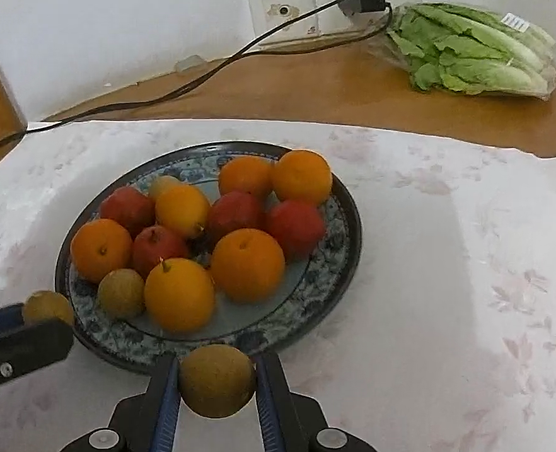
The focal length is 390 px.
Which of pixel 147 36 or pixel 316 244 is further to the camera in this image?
pixel 147 36

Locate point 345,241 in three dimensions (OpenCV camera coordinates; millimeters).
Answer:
(35, 8, 203)

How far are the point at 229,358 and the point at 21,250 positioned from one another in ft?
0.72

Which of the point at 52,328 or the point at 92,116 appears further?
the point at 92,116

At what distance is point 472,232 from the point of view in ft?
0.71

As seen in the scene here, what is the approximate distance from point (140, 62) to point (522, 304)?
1.568ft

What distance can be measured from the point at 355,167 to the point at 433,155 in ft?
0.21

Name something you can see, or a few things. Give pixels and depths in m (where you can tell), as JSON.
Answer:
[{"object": "blue patterned plate", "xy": [336, 259], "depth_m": 0.198}, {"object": "black cable", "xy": [153, 101]}, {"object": "floral white cloth", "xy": [503, 284], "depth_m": 0.188}]

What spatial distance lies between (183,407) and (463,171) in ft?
0.78

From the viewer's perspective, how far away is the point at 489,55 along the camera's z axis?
1.111 ft

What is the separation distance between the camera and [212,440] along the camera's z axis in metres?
0.15

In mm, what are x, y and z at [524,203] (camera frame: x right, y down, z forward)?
(173, -20, 232)

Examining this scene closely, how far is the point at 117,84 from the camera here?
1.488 feet

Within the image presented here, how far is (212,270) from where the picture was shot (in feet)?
0.59

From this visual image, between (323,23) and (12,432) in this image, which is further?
(323,23)

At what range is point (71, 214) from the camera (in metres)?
0.27

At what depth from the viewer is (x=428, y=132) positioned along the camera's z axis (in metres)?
0.31

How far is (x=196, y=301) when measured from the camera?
0.544ft
